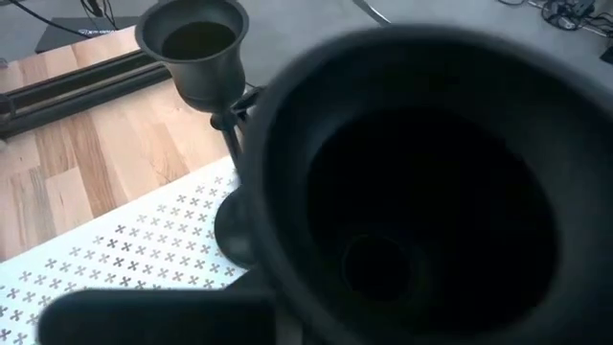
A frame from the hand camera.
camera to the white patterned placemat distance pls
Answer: 229 mm
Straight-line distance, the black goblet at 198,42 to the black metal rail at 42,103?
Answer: 553 mm
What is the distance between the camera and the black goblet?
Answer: 99 mm
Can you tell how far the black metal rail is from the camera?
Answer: 491 mm
